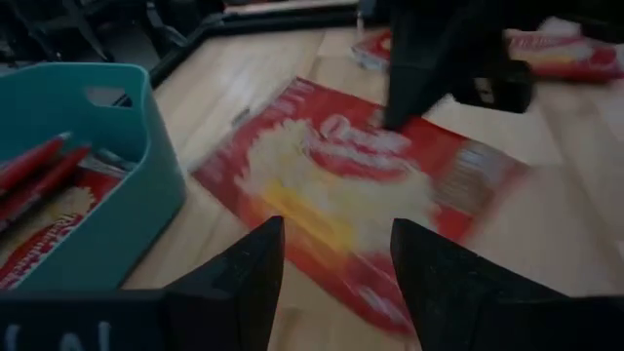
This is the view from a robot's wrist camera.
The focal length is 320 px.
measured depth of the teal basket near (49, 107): 30.6 centimeters
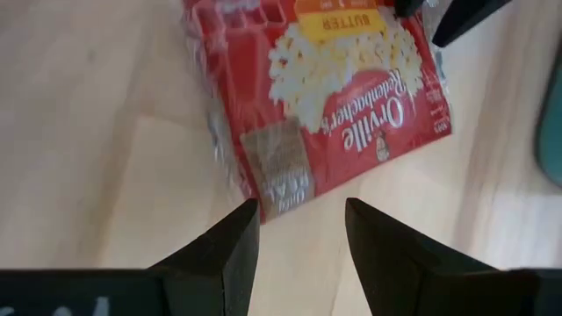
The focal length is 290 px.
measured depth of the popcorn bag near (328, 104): 14.9 centimeters
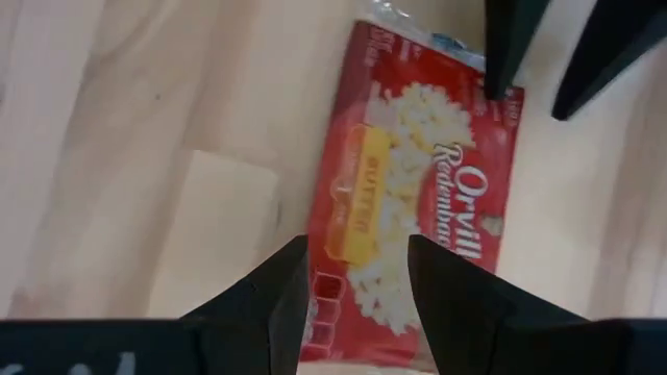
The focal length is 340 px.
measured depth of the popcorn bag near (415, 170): 16.1 centimeters
